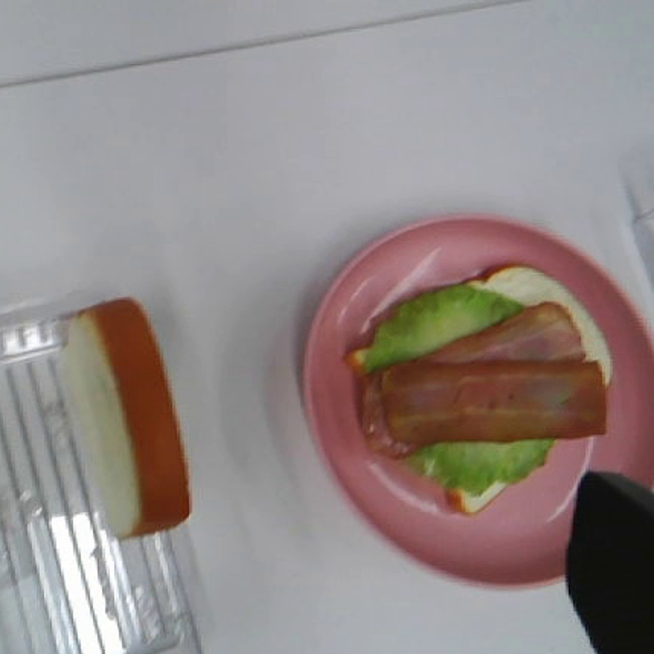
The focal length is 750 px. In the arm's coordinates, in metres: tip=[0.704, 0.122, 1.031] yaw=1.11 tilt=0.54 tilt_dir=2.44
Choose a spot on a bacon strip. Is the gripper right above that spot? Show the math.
Bacon strip: pixel (491, 400)
Where the gripper would land: (198, 483)
Offset right in the picture ≈ 0.163 m
Offset up in the picture ≈ 0.042 m
Picture right, in the arm's axes = (cos(yaw), sin(yaw)) = (cos(1.11), sin(1.11)) = (0.445, 0.896)
Picture up, in the arm's axes = (-sin(yaw), cos(yaw)) = (-0.896, 0.445)
Move = offset right × picture right + offset up × picture up = 0.163 × (0.445, 0.896) + 0.042 × (-0.896, 0.445) = (0.035, 0.165) m
Goal = tip + move = (0.704, 0.122) + (0.035, 0.165) = (0.739, 0.287) m
Distance to move = √(0.035² + 0.165²) = 0.169 m
Lined up (within 0.02 m)? 0.169 ≥ 0.02, so no
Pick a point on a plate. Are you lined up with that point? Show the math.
Plate: pixel (514, 541)
Where the gripper would land: (198, 483)
Offset right in the picture ≈ 0.184 m
Offset up in the picture ≈ -0.035 m
Picture right, in the arm's axes = (cos(yaw), sin(yaw)) = (cos(1.11), sin(1.11)) = (0.445, 0.896)
Picture up, in the arm's axes = (-sin(yaw), cos(yaw)) = (-0.896, 0.445)
Move = offset right × picture right + offset up × picture up = 0.184 × (0.445, 0.896) + (-0.035) × (-0.896, 0.445) = (0.113, 0.149) m
Goal = tip + move = (0.704, 0.122) + (0.113, 0.149) = (0.817, 0.271) m
Distance to move = √(0.113² + 0.149²) = 0.187 m
Lined up (within 0.02 m)? 0.187 ≥ 0.02, so no
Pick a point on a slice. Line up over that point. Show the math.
Slice: pixel (115, 369)
Where the gripper would land: (198, 483)
Offset right in the picture ≈ -0.033 m
Offset up in the picture ≈ 0.042 m
Picture right, in the arm's axes = (cos(yaw), sin(yaw)) = (cos(1.11), sin(1.11)) = (0.445, 0.896)
Picture up, in the arm's axes = (-sin(yaw), cos(yaw)) = (-0.896, 0.445)
Move = offset right × picture right + offset up × picture up = -0.033 × (0.445, 0.896) + 0.042 × (-0.896, 0.445) = (-0.052, -0.011) m
Goal = tip + move = (0.704, 0.122) + (-0.052, -0.011) = (0.652, 0.111) m
Distance to move = √((-0.052)² + (-0.011)²) = 0.053 m
Lined up before moving (within 0.02 m)? 0.053 ≥ 0.02, so no
